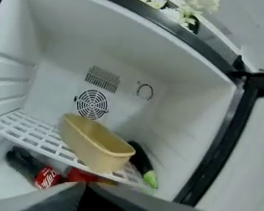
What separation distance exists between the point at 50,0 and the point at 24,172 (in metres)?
0.390

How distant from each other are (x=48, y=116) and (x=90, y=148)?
7.76 inches

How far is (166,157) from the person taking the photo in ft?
1.019

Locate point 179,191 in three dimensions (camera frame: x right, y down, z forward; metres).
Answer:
(0.090, 0.147, 0.240)

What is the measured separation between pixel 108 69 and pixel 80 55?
0.082 metres

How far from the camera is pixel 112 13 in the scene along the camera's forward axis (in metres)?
0.175

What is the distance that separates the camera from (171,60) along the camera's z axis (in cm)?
25.5

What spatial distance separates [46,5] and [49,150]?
25.1 cm

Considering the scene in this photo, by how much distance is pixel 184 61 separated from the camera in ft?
0.781

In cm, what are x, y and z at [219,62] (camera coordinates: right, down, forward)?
(14.1, -6.6, 22.7)

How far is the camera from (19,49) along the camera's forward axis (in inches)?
7.92

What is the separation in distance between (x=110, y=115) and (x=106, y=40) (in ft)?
0.662

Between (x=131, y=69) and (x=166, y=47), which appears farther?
(x=131, y=69)

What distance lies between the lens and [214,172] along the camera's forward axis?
0.195m

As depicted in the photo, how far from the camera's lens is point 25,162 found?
0.291 m

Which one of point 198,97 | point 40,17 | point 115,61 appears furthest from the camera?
point 115,61

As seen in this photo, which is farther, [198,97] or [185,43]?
[198,97]

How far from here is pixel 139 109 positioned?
1.388 ft

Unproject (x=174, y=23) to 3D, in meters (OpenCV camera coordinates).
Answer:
(0.063, -0.110, 0.192)

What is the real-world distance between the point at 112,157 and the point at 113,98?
194 mm

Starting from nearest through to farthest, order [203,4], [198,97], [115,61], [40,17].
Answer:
[203,4]
[40,17]
[198,97]
[115,61]

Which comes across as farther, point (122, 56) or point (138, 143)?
point (138, 143)

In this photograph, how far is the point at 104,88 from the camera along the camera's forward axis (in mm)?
385
